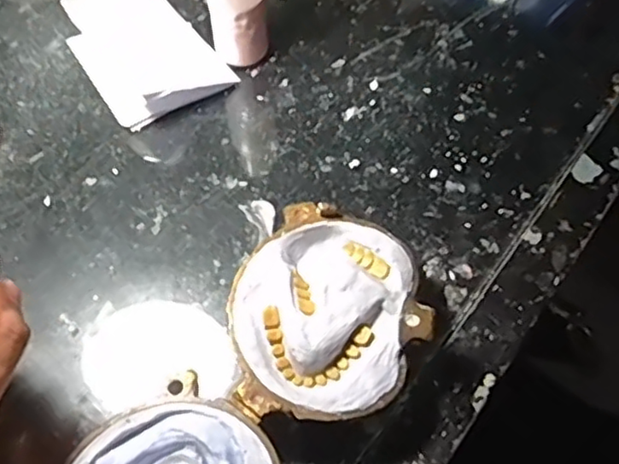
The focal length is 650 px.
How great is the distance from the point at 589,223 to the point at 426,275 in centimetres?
10.5

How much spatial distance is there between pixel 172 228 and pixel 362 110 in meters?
0.148

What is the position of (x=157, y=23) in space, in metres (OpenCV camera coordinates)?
(-0.111, -0.152, 0.471)

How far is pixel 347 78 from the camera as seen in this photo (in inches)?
17.53

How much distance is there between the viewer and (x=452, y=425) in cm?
31.4

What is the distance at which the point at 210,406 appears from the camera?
0.290m

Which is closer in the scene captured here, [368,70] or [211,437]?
[211,437]

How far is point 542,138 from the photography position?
41.4 cm

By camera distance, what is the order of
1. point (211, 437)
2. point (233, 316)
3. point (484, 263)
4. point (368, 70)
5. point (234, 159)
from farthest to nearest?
point (368, 70), point (234, 159), point (484, 263), point (233, 316), point (211, 437)

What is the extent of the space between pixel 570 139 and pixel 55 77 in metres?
0.348

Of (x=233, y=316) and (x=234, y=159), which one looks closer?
(x=233, y=316)

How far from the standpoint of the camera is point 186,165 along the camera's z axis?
1.322 ft

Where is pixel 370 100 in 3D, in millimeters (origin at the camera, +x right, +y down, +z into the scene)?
(41, -88, 432)

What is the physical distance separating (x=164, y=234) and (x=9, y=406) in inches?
4.75

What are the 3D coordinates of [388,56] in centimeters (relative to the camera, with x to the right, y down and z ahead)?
(5.6, -12.4, 45.7)

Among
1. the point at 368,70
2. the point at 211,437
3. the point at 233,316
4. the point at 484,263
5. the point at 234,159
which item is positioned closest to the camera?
the point at 211,437

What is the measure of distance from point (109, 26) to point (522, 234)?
0.316 meters

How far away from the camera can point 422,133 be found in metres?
0.418

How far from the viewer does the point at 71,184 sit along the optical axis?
0.398m

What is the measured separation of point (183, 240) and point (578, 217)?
23.2 centimetres

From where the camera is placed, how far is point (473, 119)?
422 mm

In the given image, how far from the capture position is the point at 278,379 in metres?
0.299
